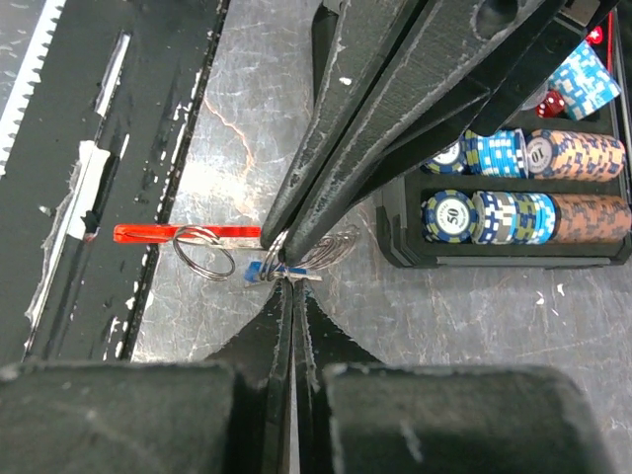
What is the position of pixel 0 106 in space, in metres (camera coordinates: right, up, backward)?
(-0.232, 0.096, -0.302)

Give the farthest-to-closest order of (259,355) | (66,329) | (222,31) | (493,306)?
(493,306) → (222,31) → (66,329) → (259,355)

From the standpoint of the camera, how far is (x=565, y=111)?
36.2 centimetres

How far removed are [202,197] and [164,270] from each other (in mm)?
63

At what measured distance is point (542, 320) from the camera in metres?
0.39

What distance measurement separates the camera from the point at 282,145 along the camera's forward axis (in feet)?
1.16

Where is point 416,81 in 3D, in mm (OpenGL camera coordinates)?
(23, 35, -98)

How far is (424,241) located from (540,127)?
143 mm

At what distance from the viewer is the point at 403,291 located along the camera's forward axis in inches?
14.15

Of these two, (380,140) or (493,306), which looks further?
(493,306)

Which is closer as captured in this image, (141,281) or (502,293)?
(141,281)

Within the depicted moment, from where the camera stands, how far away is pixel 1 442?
30 millimetres

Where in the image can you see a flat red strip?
[168, 233]

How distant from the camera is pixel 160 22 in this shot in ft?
1.12

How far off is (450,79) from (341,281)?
10.29 inches

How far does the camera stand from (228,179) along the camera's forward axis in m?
0.34

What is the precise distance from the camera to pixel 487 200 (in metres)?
0.31

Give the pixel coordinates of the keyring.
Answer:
[204, 254]

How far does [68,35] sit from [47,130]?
0.08 m
